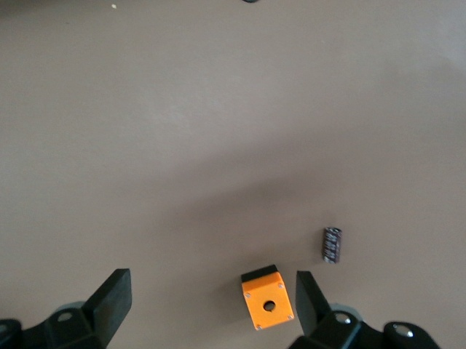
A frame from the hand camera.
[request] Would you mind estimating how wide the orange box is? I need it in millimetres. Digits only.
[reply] 72
